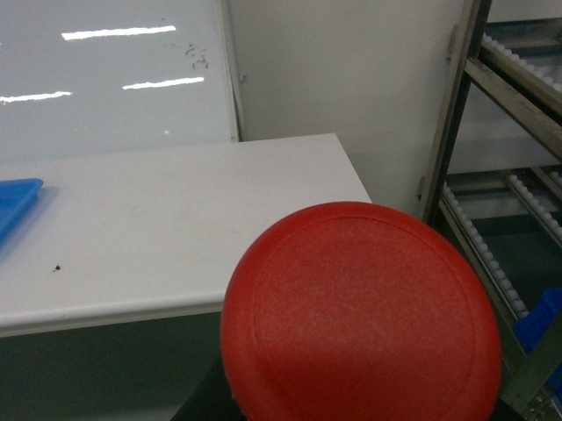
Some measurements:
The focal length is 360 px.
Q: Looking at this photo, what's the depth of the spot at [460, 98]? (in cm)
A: 102.9 cm
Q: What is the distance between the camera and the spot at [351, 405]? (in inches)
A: 2.4 in
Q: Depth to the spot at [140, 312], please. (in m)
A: 0.504 m
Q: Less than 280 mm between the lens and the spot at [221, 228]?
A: No
